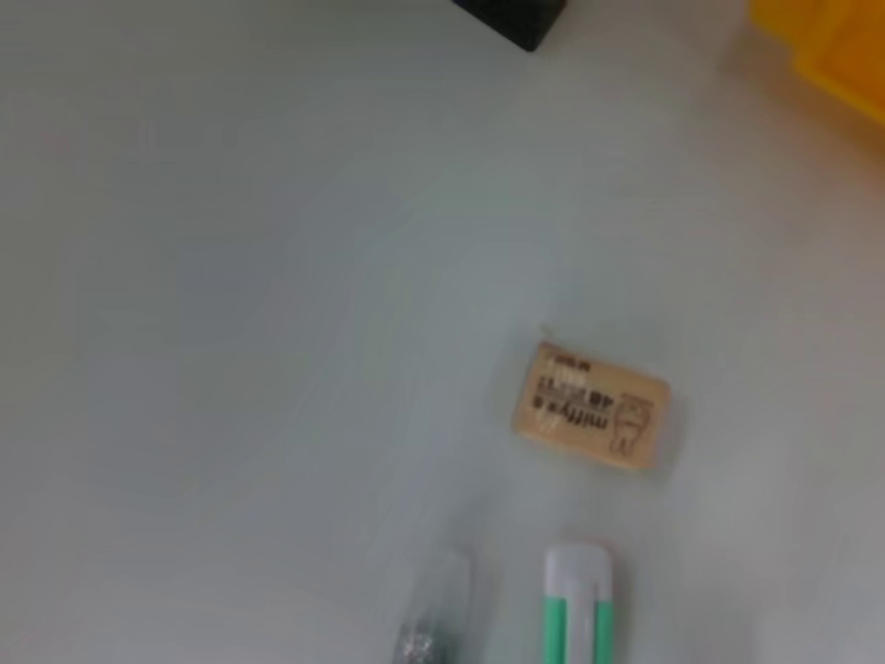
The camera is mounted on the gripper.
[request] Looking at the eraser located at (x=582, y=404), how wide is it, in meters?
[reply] About 0.021 meters.
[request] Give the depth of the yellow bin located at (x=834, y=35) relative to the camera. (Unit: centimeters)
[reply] The depth is 16.3 centimeters.
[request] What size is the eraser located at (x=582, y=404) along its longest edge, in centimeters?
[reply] Estimated 3.2 centimeters.
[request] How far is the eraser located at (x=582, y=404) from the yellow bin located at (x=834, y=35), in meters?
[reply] About 0.091 meters.
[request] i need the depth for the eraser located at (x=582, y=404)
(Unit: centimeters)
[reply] 19.3 centimeters.
